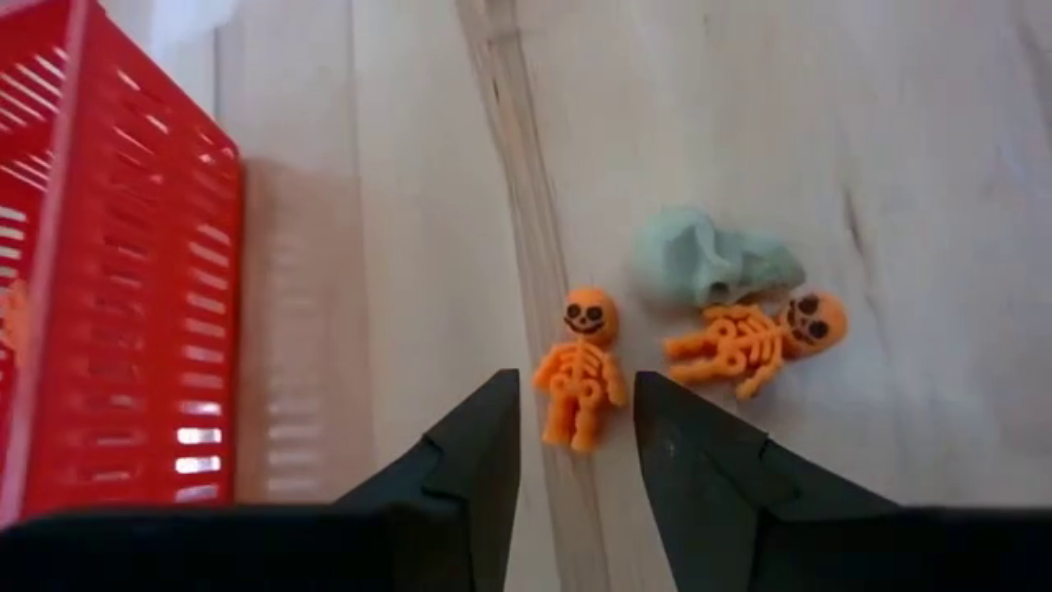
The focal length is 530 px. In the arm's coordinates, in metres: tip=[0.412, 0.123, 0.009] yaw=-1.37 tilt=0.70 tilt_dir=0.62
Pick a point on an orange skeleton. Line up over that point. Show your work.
Orange skeleton: pixel (579, 372)
Where the gripper would land: (583, 395)
Offset right in the image ≈ 0.000 m
Offset up in the image ≈ 0.004 m
Image right, in the arm's axes = (cos(yaw), sin(yaw)) = (cos(-1.37), sin(-1.37)) = (0.199, -0.980)
Image up, in the arm's axes = (-sin(yaw), cos(yaw)) = (0.980, 0.199)
Move = offset right × image right + offset up × image up = 0.000 × (0.199, -0.980) + 0.004 × (0.980, 0.199) = (0.004, 0.001) m
Goal = tip + move = (0.412, 0.123) + (0.004, 0.001) = (0.416, 0.124) m
Length of the move = √(0.004² + 0.001²) = 0.004 m
Lined up already (within 0.02 m)? 0.004 < 0.02, so yes
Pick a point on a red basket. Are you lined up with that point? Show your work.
Red basket: pixel (119, 158)
Where the gripper would land: (583, 395)
Offset right in the image ≈ -0.097 m
Offset up in the image ≈ 0.052 m
Image right, in the arm's axes = (cos(yaw), sin(yaw)) = (cos(-1.37), sin(-1.37)) = (0.199, -0.980)
Image up, in the arm's axes = (-sin(yaw), cos(yaw)) = (0.980, 0.199)
Move = offset right × image right + offset up × image up = -0.097 × (0.199, -0.980) + 0.052 × (0.980, 0.199) = (0.032, 0.105) m
Goal = tip + move = (0.412, 0.123) + (0.032, 0.105) = (0.444, 0.228) m
Length of the move = √(0.032² + 0.105²) = 0.110 m
Lined up (within 0.02 m)? 0.110 ≥ 0.02, so no
